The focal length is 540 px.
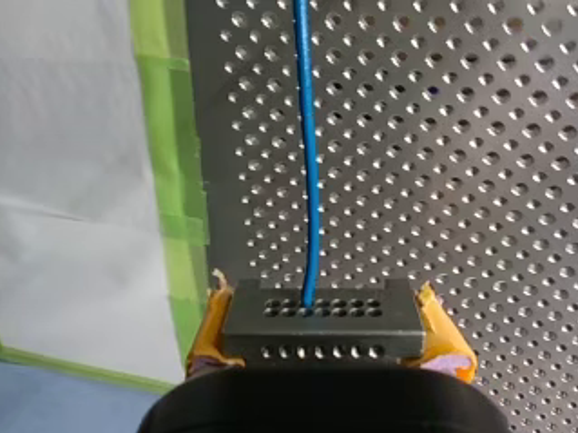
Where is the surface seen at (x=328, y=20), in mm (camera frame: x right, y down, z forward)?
(24, -115, 326)

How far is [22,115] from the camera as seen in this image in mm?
449

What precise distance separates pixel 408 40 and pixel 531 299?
7.98 inches

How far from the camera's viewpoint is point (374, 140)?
35.6 cm

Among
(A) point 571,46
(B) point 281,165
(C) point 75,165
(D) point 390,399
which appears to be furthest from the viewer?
(C) point 75,165

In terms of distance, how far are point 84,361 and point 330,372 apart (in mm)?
591

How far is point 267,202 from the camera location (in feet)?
1.34

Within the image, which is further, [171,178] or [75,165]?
[75,165]

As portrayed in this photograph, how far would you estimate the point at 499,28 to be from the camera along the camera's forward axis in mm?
298

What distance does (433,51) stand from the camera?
0.32 meters

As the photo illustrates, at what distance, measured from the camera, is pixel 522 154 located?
1.084 feet

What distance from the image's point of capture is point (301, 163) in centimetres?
38.2

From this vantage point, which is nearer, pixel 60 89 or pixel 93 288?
pixel 60 89

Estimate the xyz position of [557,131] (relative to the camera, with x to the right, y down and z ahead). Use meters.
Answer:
(0.157, -0.050, 0.316)

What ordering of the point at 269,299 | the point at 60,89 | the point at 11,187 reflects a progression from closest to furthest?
the point at 269,299, the point at 60,89, the point at 11,187

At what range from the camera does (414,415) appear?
0.07 metres

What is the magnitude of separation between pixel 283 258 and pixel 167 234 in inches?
4.00

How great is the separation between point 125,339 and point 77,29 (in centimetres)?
30.7

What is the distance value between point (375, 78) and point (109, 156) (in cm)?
22.3

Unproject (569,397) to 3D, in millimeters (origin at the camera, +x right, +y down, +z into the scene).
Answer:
(221, 143, 418)

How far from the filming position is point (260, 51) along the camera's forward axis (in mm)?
349

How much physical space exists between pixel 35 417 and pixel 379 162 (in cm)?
54.7

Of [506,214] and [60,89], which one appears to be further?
[60,89]
